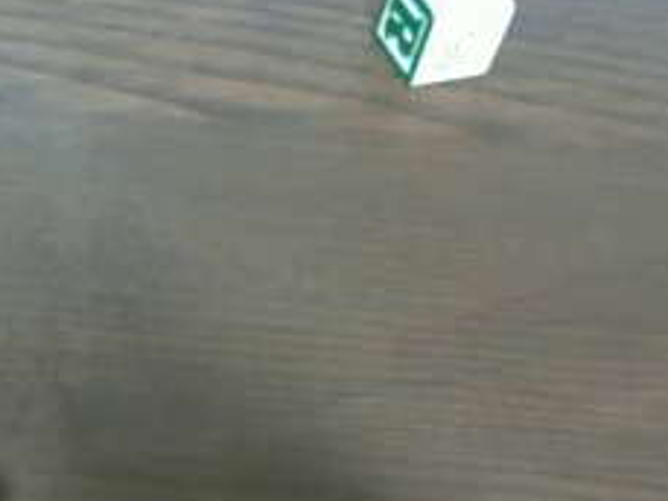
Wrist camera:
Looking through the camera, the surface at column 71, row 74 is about thirty centimetres away.
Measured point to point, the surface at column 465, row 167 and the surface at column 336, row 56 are six centimetres apart.
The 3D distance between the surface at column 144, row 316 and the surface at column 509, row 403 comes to ten centimetres.
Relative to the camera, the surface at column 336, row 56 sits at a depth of thirty-four centimetres.
